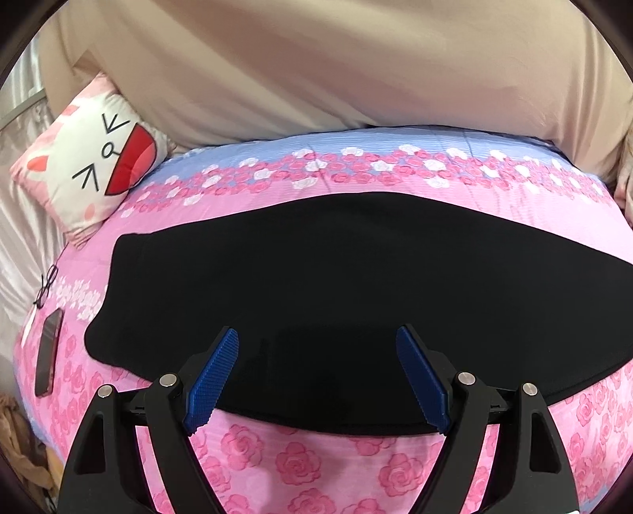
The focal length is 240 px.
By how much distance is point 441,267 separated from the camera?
0.695 ft

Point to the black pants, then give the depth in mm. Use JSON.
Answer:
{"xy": [337, 285], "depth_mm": 213}

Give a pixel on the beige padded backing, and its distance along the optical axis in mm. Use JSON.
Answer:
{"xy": [317, 68], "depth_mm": 306}

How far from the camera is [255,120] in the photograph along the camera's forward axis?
16.93 inches

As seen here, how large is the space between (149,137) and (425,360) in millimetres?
666

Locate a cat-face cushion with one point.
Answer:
[91, 167]

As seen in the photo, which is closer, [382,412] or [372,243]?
[382,412]

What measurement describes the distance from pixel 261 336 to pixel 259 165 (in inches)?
12.85

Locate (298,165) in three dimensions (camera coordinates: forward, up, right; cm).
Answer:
(38.4, 16.8, -3.0)

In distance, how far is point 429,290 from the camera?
7.82 inches

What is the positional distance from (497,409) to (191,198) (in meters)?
0.454

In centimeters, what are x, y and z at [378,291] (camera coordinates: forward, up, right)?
(20.5, -2.0, 5.2)

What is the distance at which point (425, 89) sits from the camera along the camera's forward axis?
30.5cm

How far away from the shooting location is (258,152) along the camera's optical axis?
447 mm

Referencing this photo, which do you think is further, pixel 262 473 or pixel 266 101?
pixel 266 101

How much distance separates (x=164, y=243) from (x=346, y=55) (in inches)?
14.98

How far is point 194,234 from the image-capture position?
0.921 feet

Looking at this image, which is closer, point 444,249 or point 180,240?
point 444,249

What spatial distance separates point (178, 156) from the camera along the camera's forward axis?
1.730ft

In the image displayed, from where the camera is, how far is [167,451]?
0.042m

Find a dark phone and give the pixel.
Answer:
[50,352]

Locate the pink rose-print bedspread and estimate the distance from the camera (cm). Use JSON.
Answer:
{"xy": [317, 463], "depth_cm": 12.5}
